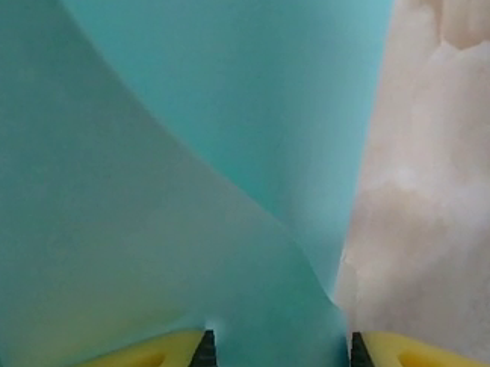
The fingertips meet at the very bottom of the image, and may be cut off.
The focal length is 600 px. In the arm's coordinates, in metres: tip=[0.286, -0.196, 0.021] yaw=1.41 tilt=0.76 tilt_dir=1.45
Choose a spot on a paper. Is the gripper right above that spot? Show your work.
Paper: at (99, 236)
Spot straight below the gripper: (253, 337)
Error right in the image ≈ -0.023 m
Error up in the image ≈ 0.029 m
Image right, in the arm's axes = (cos(yaw), sin(yaw)) = (cos(1.41), sin(1.41)) = (0.160, 0.987)
Image up, in the arm's axes = (-sin(yaw), cos(yaw)) = (-0.987, 0.160)
Move = error right * image right + error up * image up = -0.023 * (0.160, 0.987) + 0.029 * (-0.987, 0.160) = (-0.032, -0.018) m
Target = tip + move = (0.286, -0.196) + (-0.032, -0.018) = (0.254, -0.214) m
Length of the move = sqrt((-0.032)^2 + (-0.018)^2) = 0.037 m
Lined up (within 0.02 m)? 0.037 >= 0.02, so no
